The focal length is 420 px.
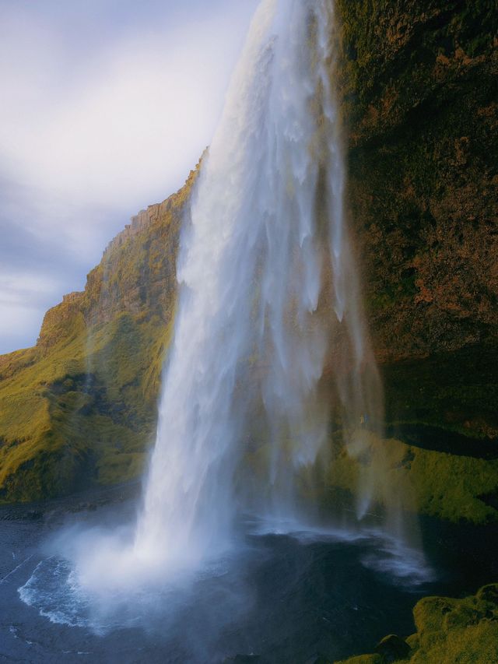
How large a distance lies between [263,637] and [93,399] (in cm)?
5068

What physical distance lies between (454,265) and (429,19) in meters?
7.44

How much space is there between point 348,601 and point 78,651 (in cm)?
802

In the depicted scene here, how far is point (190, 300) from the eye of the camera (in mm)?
23312

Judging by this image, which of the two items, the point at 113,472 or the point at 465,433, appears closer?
the point at 465,433

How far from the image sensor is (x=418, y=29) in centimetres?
1214

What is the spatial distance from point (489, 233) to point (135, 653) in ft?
53.0

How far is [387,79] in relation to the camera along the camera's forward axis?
13.5m

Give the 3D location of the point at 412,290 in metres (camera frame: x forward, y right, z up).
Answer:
(16.23, 6.39, 1.61)

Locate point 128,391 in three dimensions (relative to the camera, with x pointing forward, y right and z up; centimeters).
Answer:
(5962, -1733, -858)

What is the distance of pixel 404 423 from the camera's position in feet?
68.9

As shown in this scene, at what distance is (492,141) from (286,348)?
1199 centimetres

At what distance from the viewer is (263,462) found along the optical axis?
29859 millimetres

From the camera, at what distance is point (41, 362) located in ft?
238

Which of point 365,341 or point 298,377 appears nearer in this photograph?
point 365,341

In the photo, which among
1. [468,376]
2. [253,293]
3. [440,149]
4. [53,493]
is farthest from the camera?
[53,493]

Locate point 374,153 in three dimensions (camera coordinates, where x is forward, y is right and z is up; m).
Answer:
(15.09, 4.56, 6.46)

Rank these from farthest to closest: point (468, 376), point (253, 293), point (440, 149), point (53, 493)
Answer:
point (53, 493) → point (253, 293) → point (468, 376) → point (440, 149)

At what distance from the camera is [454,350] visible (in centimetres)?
1612

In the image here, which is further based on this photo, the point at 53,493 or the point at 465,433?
the point at 53,493

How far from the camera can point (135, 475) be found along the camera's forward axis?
138ft

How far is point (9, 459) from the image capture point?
41156 mm

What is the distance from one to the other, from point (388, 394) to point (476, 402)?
12.6 ft
